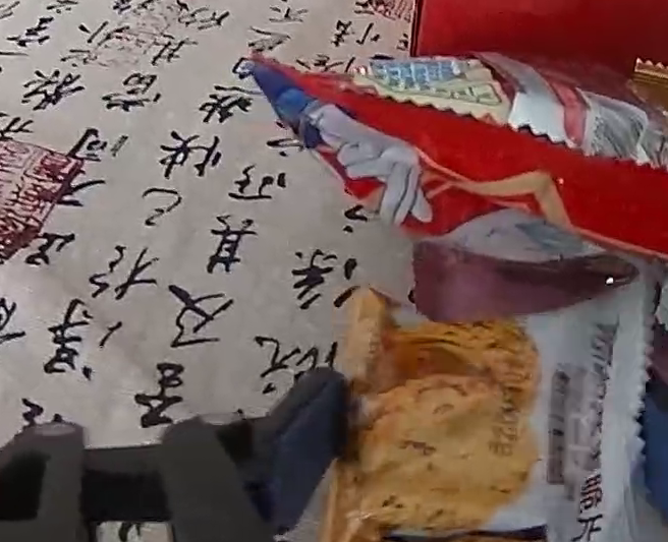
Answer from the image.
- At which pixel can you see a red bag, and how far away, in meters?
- (500, 169), 0.119 m
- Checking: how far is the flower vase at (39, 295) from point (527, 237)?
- I can't spot any flower vase.
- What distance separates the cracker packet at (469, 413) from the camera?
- 0.134 m.
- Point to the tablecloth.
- (21, 128)
